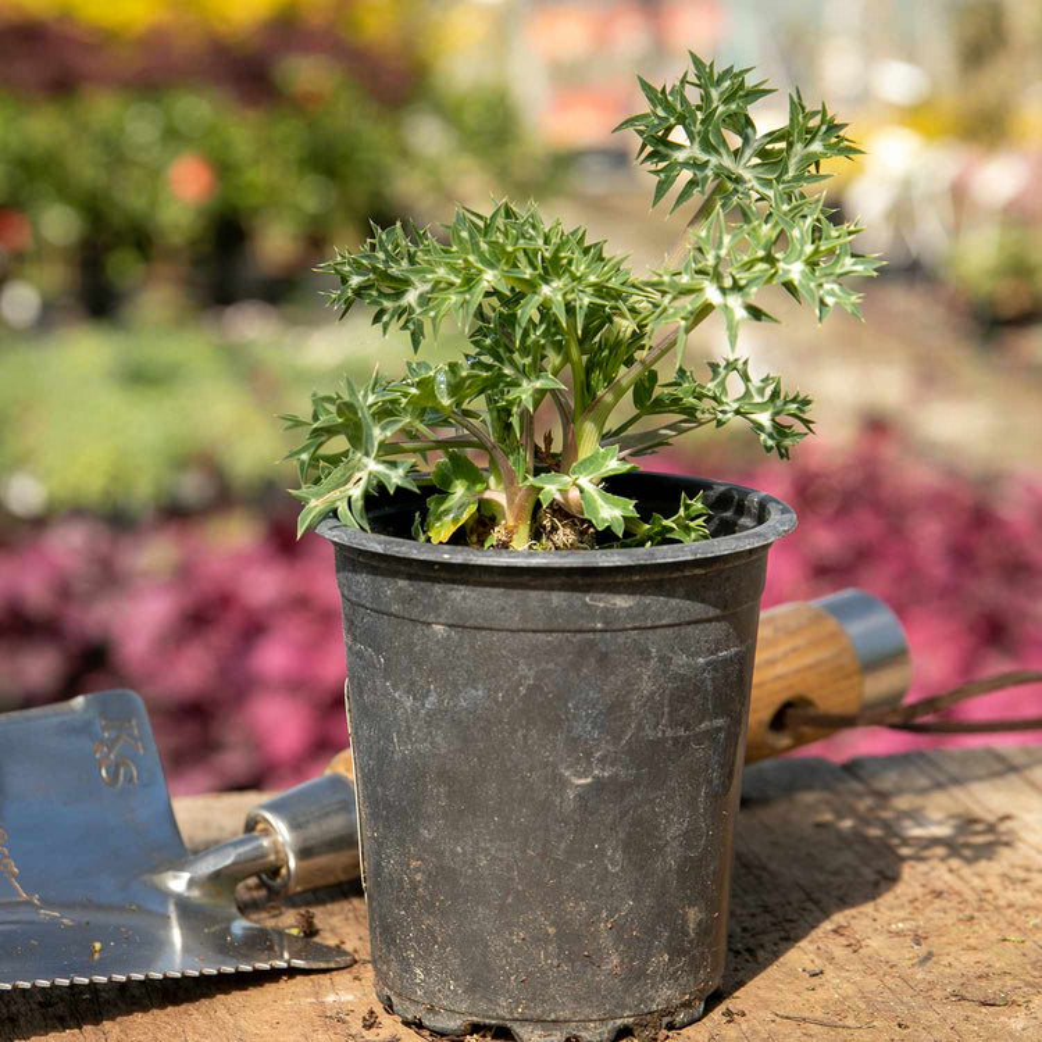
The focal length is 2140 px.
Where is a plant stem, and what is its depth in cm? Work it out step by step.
Position in the image: (625, 385)
Edges: (578, 457), (703, 304)
Apparent size = sqrt((703 - 578)**2 + (457 - 304)**2) = 198 px
Actual size ~ 4.6 cm
Depth = focal length * actual size / apparent size = 2140 * 4.6 / 198 = 49.7 cm
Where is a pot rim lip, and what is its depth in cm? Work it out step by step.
Position in the image: (585, 559)
Edges: (318, 534), (794, 525)
Apparent size = sqrt((794 - 318)**2 + (534 - 525)**2) = 476 px
Actual size ~ 10.6 cm
Depth = focal length * actual size / apparent size = 2140 * 10.6 / 476 = 47.7 cm
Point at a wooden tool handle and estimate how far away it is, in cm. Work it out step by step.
Position in the image: (810, 670)
Edges: (327, 770), (906, 645)
Apparent size = sqrt((906 - 327)**2 + (770 - 645)**2) = 592 px
Actual size ~ 17.7 cm
Depth = focal length * actual size / apparent size = 2140 * 17.7 / 592 = 64.0 cm
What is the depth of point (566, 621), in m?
0.48
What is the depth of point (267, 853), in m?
0.57
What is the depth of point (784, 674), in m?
0.63
